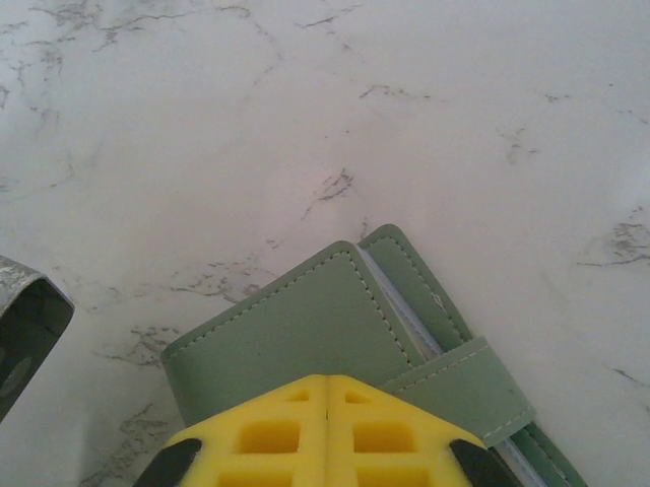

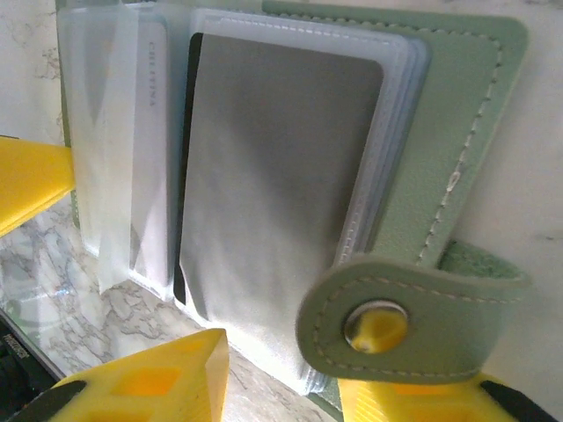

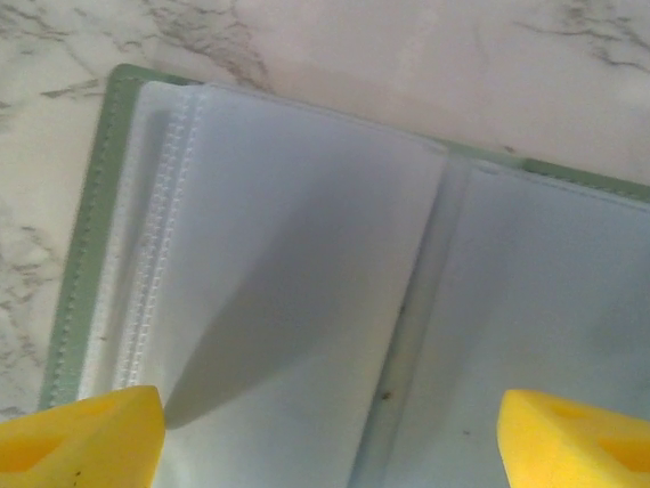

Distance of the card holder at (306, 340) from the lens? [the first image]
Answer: 4.1 in or so.
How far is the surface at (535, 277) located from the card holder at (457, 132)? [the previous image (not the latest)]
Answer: Roughly 1.3 in.
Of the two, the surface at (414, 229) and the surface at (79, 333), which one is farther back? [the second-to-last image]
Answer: The surface at (79, 333), I'd say.
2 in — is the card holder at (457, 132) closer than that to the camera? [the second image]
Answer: No.
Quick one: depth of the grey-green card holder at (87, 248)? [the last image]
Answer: That's 4.7 in.
